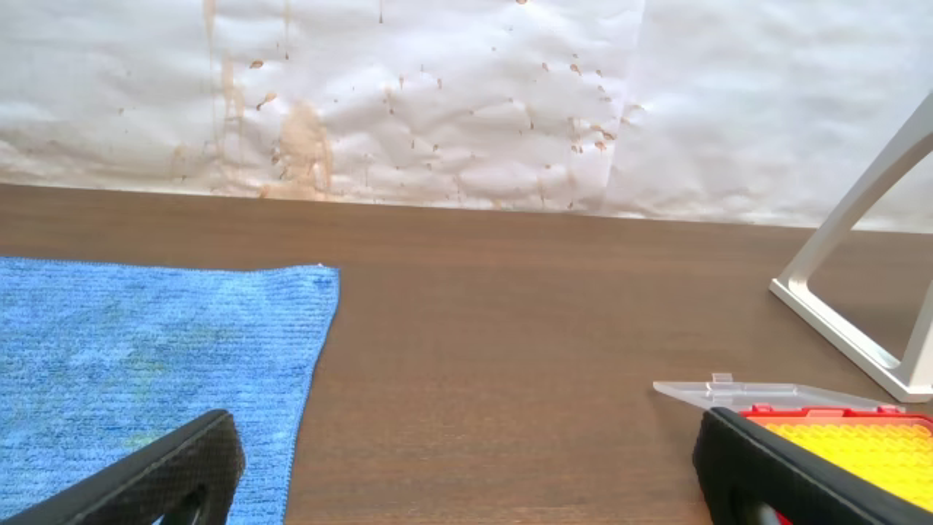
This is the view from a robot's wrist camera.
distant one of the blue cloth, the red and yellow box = blue cloth
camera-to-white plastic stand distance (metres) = 0.366
